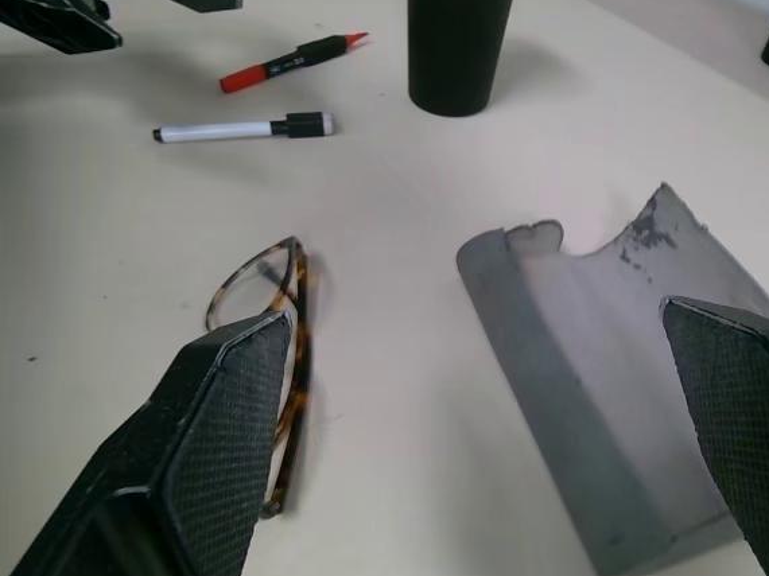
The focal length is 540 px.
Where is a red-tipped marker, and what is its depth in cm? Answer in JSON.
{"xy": [313, 53], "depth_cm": 40.4}
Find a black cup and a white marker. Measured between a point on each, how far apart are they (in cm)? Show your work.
Black cup: pixel (455, 8), depth ~ 31.3 cm
White marker: pixel (301, 125), depth ~ 33.2 cm
Offset across the image ~ 11.5 cm
Depth offset = 33.2 - 31.3 = 1.9 cm
Straight-line distance = sqrt(offset across the image**2 + depth offset**2) = sqrt(11.5**2 + 1.9**2) = 11.7 cm
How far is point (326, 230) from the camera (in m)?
0.283
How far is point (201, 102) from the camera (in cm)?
36.1
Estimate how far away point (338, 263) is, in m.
0.267
